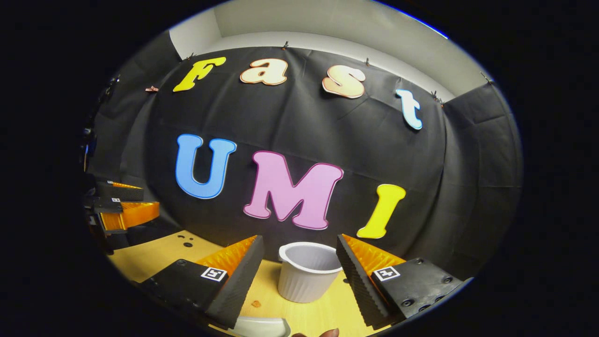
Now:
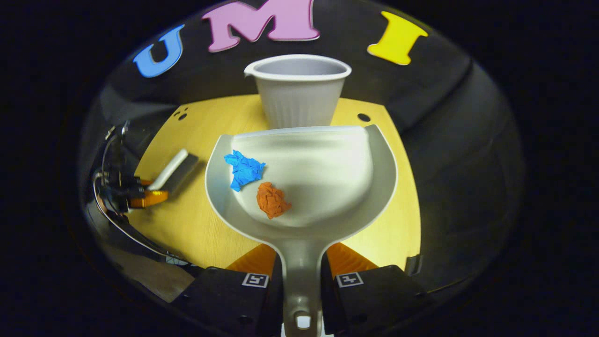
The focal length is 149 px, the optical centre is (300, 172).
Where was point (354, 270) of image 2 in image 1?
on the gripper
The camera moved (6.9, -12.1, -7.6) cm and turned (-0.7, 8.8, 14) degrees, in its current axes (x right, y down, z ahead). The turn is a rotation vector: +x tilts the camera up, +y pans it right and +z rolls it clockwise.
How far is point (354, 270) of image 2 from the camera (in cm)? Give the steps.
Match in image 1: it moves with the camera, so can't triangulate
Estimated depth ≈ 7.5 cm
